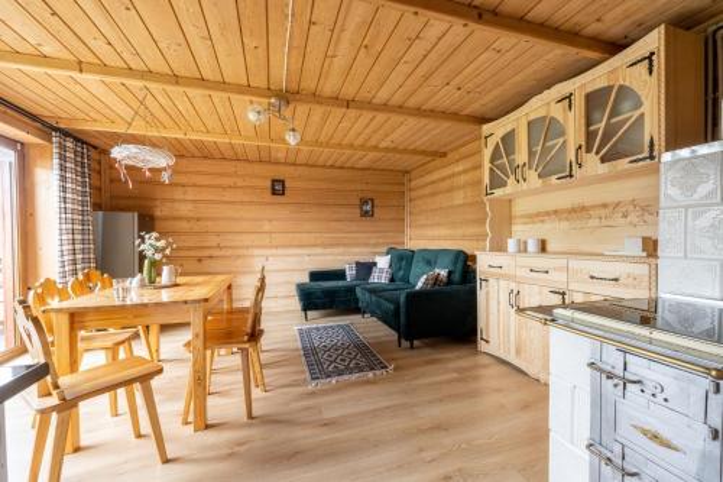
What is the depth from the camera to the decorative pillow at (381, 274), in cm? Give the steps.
Opposite edges: (369, 276), (391, 276)
True span across the view ≈ 32.6 cm
Apparent span = 391 − 369 = 22 px
Focal length ≈ 320 px
Depth = focal length × true span ÷ apparent span = 320 × 32.6 ÷ 22 = 474.2 cm
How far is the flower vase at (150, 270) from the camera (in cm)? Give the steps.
Opposite edges: (150, 258), (149, 284)
True span across the view ≈ 20.7 cm
Apparent span = √((150 − 149)² + (284 − 258)²) = 26 px
Depth = focal length × true span ÷ apparent span = 320 × 20.7 ÷ 26 = 254.8 cm
